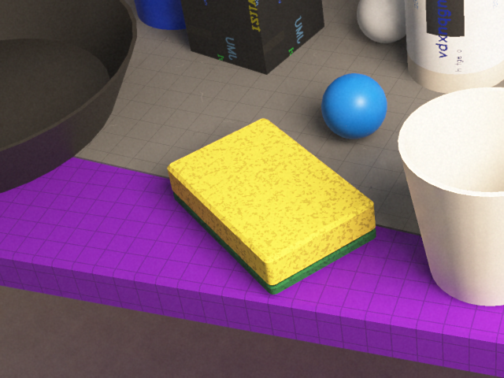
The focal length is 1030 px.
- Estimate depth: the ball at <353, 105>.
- I'd estimate 60.7 centimeters.
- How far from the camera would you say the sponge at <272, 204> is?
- It's 55.7 centimeters away.
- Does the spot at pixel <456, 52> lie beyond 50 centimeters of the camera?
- yes
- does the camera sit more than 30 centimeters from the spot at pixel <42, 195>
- yes
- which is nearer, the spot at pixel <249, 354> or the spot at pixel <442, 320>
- It's the spot at pixel <442, 320>.
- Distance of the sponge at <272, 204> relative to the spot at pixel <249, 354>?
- Just about 78.1 centimeters.
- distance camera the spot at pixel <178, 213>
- That's 60.4 centimeters.
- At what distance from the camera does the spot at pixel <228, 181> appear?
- Close to 57.7 centimeters.
